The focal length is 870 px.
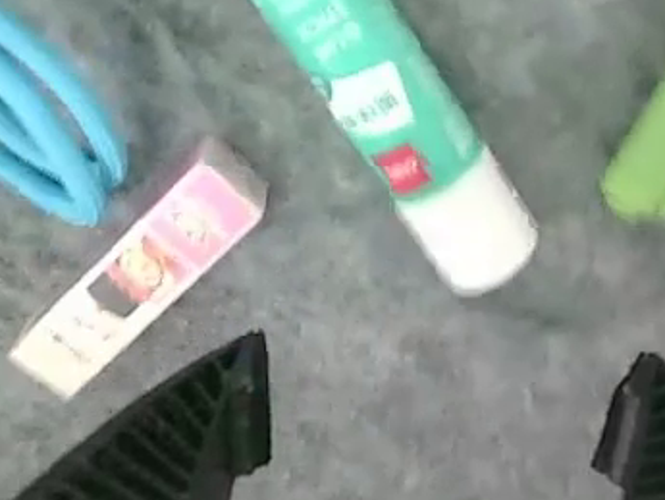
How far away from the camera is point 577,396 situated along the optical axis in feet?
0.634

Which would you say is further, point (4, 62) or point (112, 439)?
point (4, 62)

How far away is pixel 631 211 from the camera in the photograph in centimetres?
16.7

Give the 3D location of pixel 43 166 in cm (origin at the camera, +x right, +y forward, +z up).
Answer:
(-5.4, 16.3, 1.6)

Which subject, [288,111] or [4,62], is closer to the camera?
[4,62]

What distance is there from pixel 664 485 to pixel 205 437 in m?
0.055

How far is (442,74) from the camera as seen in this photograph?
164 mm

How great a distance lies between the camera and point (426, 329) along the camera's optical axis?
0.614 feet

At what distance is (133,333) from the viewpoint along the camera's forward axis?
0.173m

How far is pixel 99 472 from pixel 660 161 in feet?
0.375

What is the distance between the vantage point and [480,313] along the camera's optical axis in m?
0.185

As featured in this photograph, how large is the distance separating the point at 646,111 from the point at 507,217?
0.107 feet

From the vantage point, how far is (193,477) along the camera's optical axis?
103 millimetres

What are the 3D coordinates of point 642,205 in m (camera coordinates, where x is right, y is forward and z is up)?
(0.059, 0.165, 0.008)

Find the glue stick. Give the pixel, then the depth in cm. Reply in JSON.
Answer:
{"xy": [367, 76], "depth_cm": 14.7}

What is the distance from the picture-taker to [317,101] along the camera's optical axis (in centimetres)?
16.6

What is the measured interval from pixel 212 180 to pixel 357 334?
2.01 inches

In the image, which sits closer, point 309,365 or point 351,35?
point 351,35
